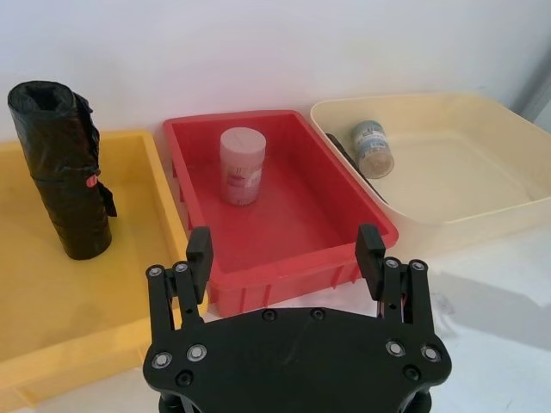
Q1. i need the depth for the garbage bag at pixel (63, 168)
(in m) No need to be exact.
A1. 0.26 m or so.

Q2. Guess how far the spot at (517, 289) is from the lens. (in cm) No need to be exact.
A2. Maybe 38 cm.

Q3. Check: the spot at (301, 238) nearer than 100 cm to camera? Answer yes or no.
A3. yes

